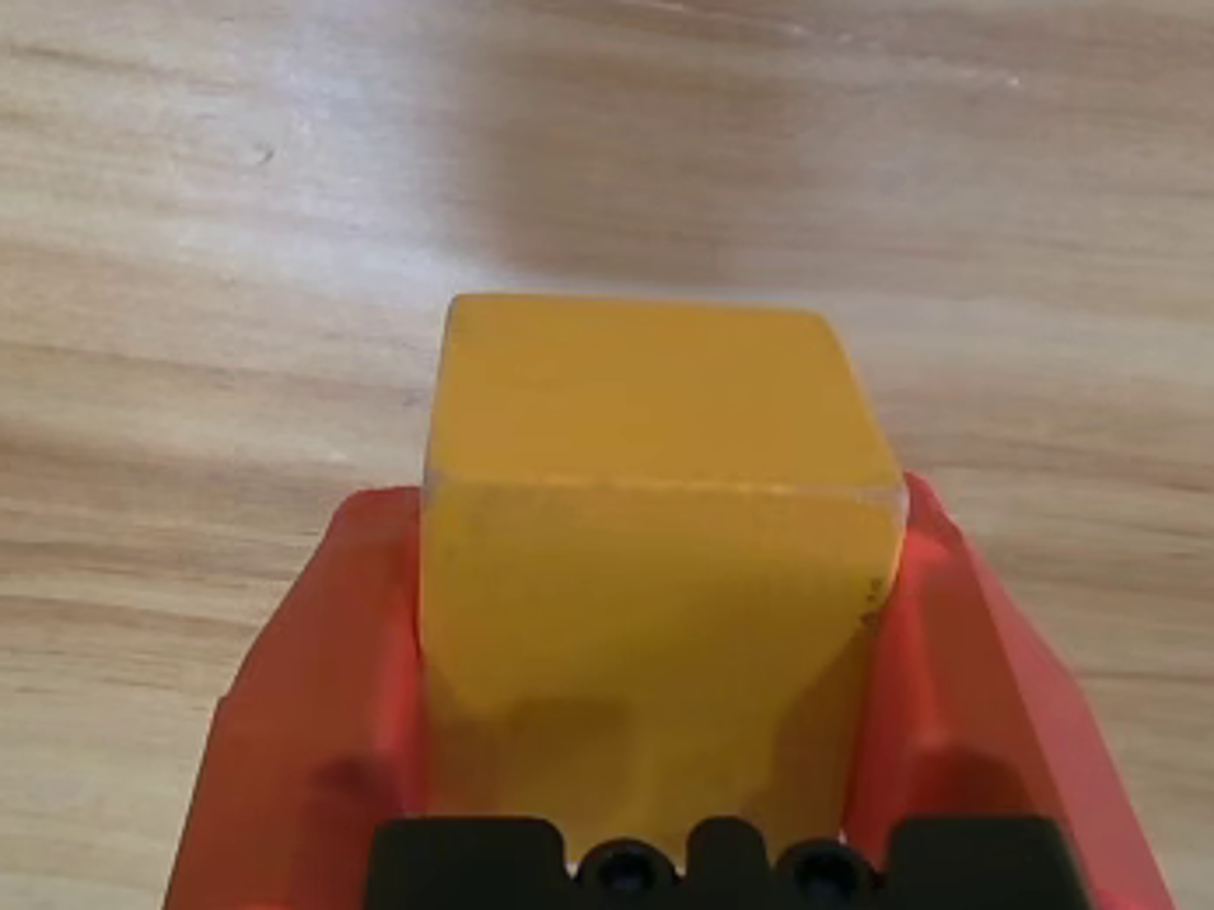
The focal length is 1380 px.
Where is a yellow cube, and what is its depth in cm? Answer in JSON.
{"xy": [659, 481], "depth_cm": 11.4}
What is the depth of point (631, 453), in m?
0.118
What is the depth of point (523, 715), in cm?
12.4
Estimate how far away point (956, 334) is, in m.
0.198
